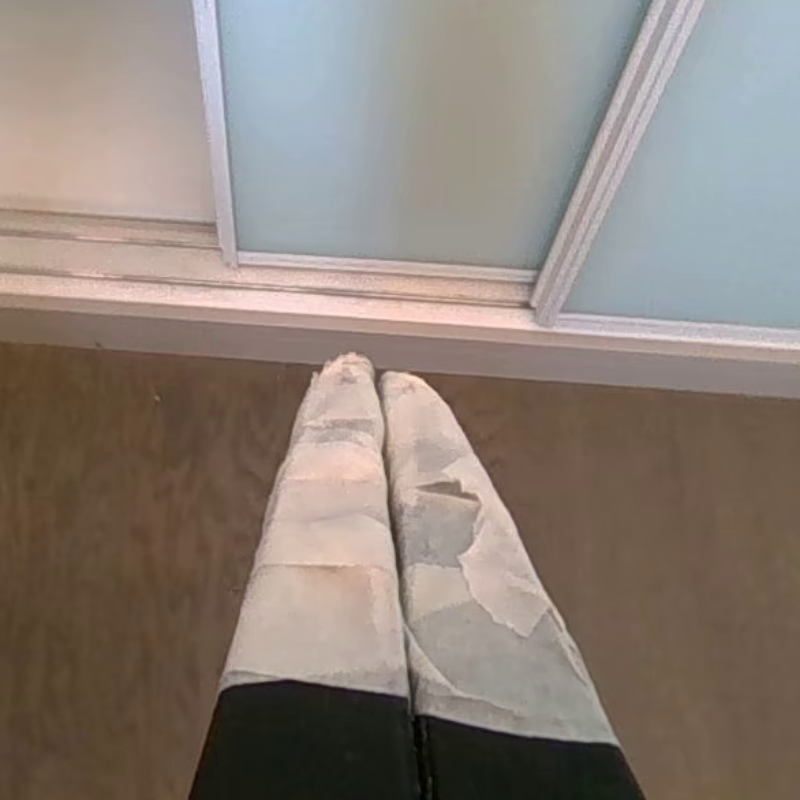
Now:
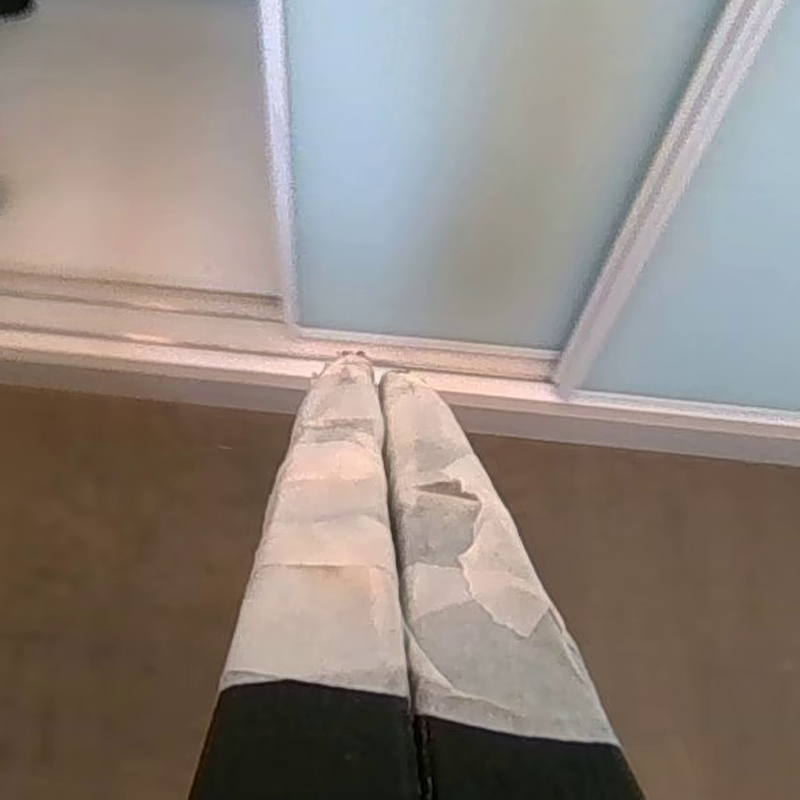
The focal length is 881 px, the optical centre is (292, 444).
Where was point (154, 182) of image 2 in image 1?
[67, 99]
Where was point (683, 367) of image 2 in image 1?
[680, 278]
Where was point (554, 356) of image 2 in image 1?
[530, 279]
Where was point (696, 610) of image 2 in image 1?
[702, 562]
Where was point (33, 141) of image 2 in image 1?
out of view
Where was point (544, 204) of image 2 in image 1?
[521, 69]
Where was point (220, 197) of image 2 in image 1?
[143, 114]
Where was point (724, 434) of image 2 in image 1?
[723, 363]
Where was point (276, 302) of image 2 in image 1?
[210, 229]
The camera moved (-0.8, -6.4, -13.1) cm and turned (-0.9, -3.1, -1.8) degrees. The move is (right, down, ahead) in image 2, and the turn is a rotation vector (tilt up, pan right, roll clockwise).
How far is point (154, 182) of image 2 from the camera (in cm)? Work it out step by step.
In image 1: (67, 99)
Lens distortion: small
With the camera's turn undone = (67, 99) rotated by (0.9, 3.1, 1.8) degrees = (127, 81)
Shift in y = 81 - 182 = -101 px
Pixels from centre = 81 - 444 = -363 px
Depth = (focal length * move down - pixels from centre * move ahead) / shift = (881 * (-6.4) - (-363) * (-13.1)) / (-101) = (-5638.4 - 4755.3) / (-101) = -10393.7 / (-101) = 102.9 cm
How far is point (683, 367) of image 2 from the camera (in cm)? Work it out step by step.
In image 1: (680, 278)
Lens distortion: small
With the camera's turn undone = (680, 278) rotated by (0.9, 3.1, 1.8) degrees = (745, 272)
Shift in y = 272 - 367 = -95 px
Pixels from centre = 272 - 444 = -172 px
Depth = (focal length * move down - pixels from centre * move ahead) / shift = (881 * (-6.4) - (-172) * (-13.1)) / (-95) = (-5638.4 - 2253.2) / (-95) = -7891.6 / (-95) = 83.1 cm
